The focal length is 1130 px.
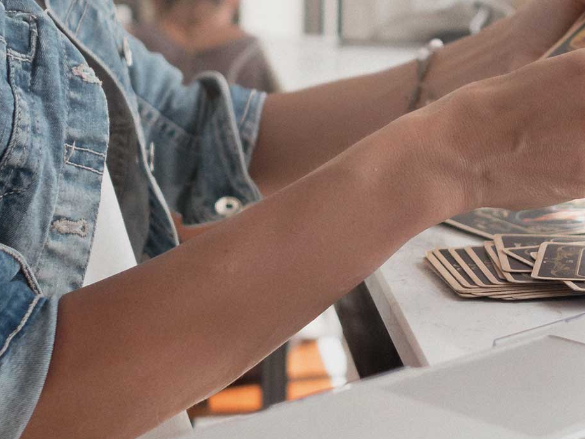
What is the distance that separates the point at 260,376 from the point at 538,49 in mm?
1957

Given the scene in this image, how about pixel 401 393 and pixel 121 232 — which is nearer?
pixel 401 393

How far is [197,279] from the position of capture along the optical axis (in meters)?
0.66

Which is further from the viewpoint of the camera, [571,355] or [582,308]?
[582,308]

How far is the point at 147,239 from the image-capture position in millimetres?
1098

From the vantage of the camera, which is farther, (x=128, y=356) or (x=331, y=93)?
(x=331, y=93)

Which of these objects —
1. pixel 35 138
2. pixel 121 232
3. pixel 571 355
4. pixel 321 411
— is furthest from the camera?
pixel 121 232

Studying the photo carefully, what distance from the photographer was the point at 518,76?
2.23 feet

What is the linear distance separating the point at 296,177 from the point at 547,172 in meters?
0.60

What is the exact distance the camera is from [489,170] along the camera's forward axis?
67cm

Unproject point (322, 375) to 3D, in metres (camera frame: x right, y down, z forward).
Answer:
(0.09, 0.45, 3.27)

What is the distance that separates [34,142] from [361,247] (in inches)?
9.5

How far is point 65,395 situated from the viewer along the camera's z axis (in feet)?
2.15

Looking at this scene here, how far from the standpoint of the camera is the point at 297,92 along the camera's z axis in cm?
128

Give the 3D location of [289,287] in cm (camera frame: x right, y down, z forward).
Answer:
(0, 4, 66)

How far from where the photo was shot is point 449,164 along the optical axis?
2.20 ft

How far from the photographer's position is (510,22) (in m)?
1.14

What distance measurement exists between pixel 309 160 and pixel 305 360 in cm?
216

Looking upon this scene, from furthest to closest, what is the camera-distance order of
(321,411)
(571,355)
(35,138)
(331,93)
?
(331,93), (35,138), (571,355), (321,411)

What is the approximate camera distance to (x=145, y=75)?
1217 millimetres

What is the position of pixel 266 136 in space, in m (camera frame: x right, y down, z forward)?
(-0.03, -0.09, 1.25)

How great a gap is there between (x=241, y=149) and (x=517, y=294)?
1.52 ft

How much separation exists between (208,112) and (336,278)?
613mm
